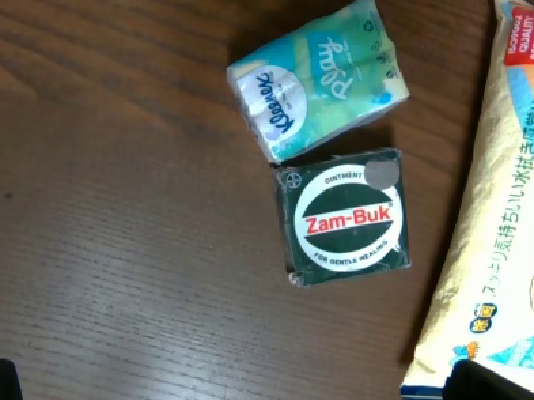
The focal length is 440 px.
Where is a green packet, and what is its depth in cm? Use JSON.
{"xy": [341, 210], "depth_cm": 22.4}
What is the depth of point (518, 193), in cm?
20.8
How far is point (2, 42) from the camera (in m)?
0.224
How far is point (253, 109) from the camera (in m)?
0.210
